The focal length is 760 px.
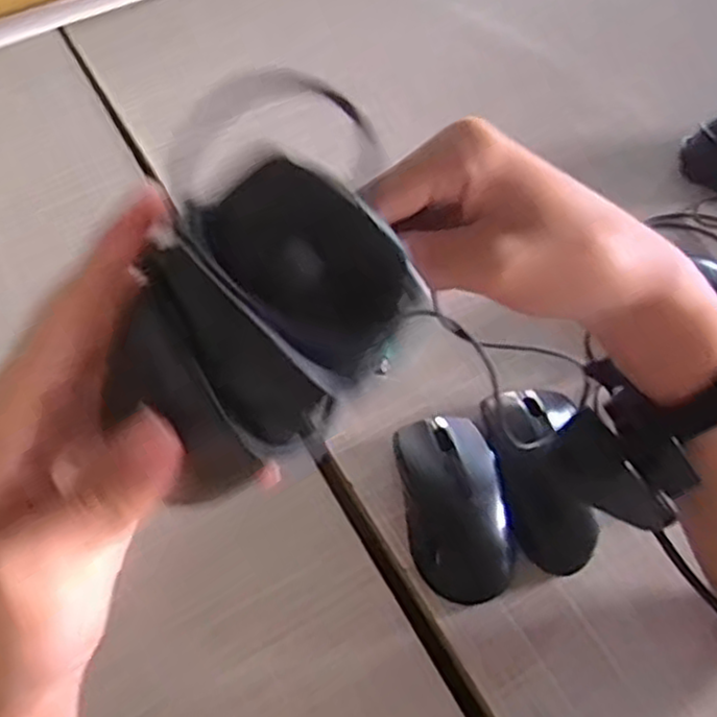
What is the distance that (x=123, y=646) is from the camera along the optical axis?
42.9 cm

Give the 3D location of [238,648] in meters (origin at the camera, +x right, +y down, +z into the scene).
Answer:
(-0.068, 0.161, 0.434)

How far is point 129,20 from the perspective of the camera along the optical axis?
710mm

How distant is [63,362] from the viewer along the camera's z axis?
7.74 inches

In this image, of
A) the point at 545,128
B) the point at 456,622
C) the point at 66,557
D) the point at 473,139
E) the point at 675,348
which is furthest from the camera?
the point at 545,128

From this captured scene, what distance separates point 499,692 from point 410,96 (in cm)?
50.8

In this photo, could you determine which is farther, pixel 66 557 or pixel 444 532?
pixel 444 532

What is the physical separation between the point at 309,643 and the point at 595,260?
0.28 m

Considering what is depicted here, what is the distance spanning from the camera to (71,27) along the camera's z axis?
686 mm

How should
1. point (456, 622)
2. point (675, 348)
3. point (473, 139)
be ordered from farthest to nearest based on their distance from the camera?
point (456, 622)
point (675, 348)
point (473, 139)

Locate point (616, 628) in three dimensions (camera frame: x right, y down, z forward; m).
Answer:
(0.142, 0.149, 0.439)

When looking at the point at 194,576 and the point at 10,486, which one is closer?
the point at 10,486

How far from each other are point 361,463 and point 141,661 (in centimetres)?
16.5

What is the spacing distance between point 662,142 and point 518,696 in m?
0.45

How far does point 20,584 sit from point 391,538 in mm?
293

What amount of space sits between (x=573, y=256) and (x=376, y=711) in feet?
0.92

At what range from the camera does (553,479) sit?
451 mm

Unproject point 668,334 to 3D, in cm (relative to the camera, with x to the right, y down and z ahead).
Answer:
(11.6, -1.0, 29.0)

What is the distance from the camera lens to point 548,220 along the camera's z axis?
0.25 metres

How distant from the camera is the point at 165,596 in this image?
0.44 m

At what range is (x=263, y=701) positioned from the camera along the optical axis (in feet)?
1.39

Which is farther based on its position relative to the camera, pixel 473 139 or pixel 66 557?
pixel 473 139

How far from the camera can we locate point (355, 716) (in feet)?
1.37
